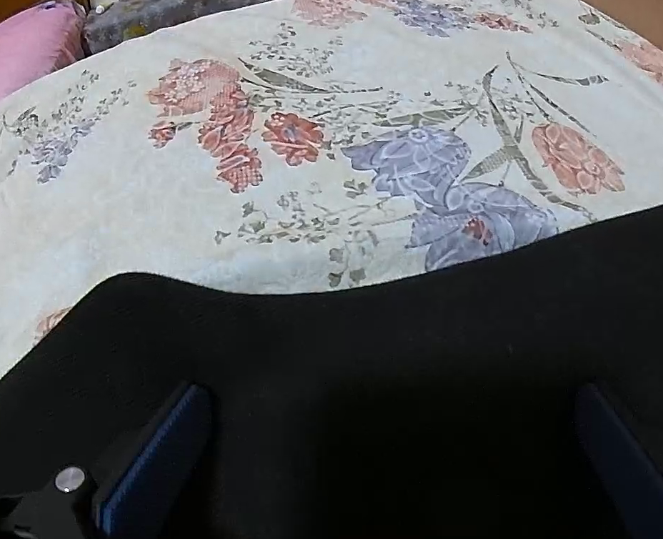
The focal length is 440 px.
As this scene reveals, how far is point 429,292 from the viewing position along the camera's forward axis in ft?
0.40

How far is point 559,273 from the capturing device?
0.398 ft

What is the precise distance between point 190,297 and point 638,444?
11.7 centimetres

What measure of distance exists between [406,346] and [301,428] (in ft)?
0.11

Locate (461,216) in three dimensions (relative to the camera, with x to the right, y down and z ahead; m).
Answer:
(0.049, -0.020, 0.163)

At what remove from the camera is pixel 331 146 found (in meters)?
0.19

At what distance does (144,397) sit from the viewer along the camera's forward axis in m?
0.11

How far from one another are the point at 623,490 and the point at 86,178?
239 millimetres

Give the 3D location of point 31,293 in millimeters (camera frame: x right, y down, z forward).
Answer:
(-126, 10, 152)

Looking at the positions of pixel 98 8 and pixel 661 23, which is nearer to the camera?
pixel 661 23

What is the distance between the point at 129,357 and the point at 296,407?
1.86 inches

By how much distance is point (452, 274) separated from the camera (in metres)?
0.12

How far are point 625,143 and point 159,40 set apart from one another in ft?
1.06

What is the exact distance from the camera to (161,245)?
0.16m

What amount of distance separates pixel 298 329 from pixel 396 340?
0.085 ft

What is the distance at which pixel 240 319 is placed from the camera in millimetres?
119

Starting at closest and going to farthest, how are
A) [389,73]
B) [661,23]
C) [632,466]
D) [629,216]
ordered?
[632,466] < [629,216] < [389,73] < [661,23]

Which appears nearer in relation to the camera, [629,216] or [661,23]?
[629,216]

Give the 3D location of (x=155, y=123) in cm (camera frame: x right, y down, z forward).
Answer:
(-9.6, -7.7, 21.5)

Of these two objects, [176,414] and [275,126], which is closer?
[176,414]

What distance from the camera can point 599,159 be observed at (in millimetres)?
184

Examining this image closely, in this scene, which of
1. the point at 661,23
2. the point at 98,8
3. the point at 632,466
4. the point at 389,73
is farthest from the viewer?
the point at 98,8

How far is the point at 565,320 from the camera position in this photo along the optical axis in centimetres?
11.1
